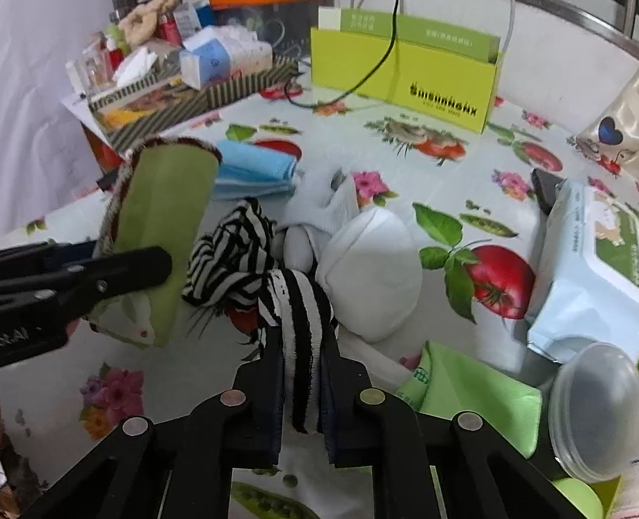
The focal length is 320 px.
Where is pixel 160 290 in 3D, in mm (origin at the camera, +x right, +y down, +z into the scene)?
(-76, 15, 138)

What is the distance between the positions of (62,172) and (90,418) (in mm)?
1041

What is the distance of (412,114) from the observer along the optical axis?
37.5cm

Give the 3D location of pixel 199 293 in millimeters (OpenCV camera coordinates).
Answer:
(-73, 21, 184)

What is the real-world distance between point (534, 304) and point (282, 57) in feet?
1.726

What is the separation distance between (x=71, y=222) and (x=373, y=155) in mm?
321

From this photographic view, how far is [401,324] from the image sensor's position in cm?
18.7

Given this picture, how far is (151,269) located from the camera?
0.130 m

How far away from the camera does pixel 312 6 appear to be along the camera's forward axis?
490 millimetres

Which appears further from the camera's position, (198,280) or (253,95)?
(253,95)

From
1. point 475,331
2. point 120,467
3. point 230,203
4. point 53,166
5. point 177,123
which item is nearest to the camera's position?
point 120,467

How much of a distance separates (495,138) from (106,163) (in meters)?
1.044

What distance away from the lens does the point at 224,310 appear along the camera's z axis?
0.635ft

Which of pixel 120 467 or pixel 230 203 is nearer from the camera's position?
pixel 120 467

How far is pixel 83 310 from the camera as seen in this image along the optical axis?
0.095 metres

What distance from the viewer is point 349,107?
1.259 feet

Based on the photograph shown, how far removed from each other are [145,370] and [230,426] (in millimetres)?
130

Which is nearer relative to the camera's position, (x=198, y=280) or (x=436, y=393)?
(x=436, y=393)

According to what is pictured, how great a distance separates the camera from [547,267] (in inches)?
6.57

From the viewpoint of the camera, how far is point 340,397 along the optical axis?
82 mm

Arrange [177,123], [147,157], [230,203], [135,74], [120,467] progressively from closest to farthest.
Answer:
[120,467] → [147,157] → [230,203] → [177,123] → [135,74]

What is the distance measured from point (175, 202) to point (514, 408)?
19.6 centimetres

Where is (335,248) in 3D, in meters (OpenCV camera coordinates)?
(0.008, -0.006, 0.159)
